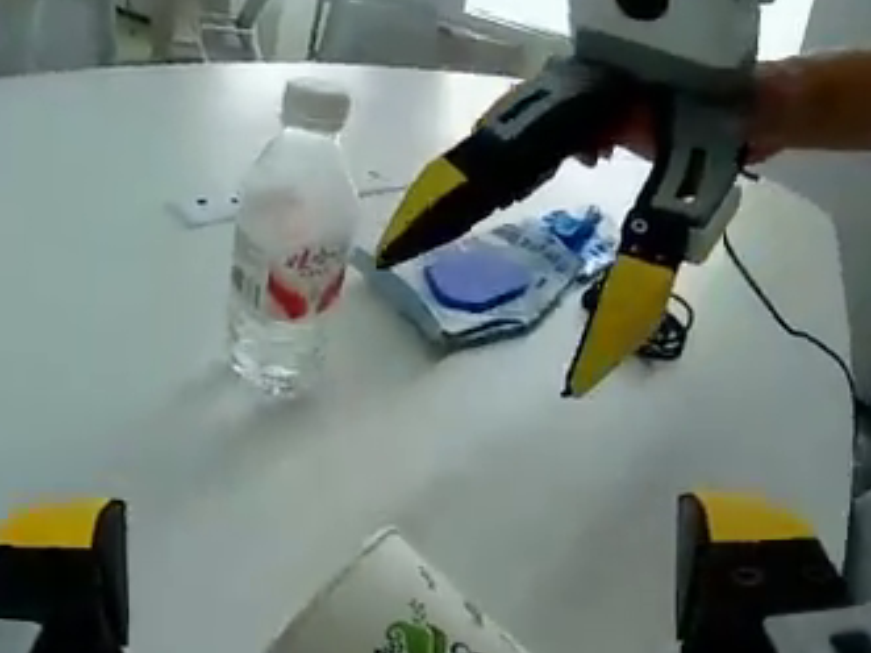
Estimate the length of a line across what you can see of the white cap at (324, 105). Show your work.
Real size ≈ 2.9 cm
Opposite edges: (285, 99), (348, 110)
Size in the image = √((348 − 285)² + (110 − 99)²) = 64 px
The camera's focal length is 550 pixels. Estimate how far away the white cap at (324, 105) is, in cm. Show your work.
Depth = focal length × real size ÷ size in the image = 550 × 2.9 ÷ 64 = 24.9 cm
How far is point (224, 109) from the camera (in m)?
0.775
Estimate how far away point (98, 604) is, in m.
0.064
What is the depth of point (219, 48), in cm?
282.6
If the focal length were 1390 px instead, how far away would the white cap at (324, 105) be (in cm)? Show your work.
Depth = focal length × real size ÷ size in the image = 1390 × 2.9 ÷ 64 = 63.0 cm
